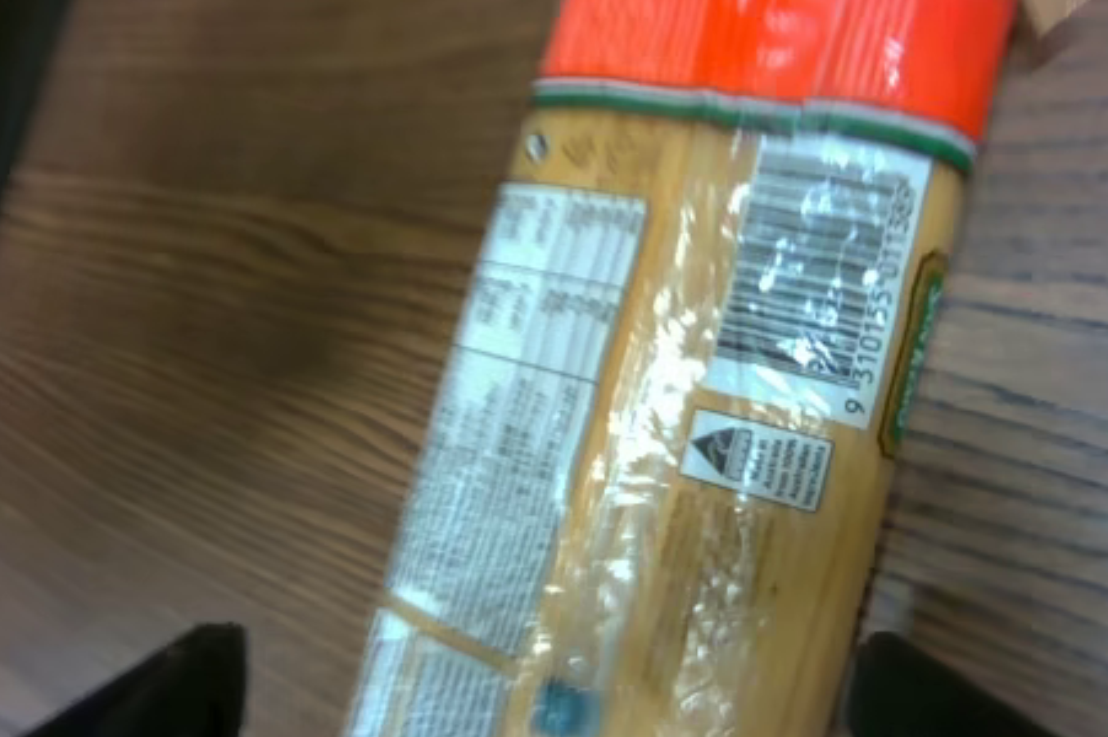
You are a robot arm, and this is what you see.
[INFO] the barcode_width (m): 0.025
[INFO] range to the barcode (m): 0.126
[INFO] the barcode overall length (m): 0.041
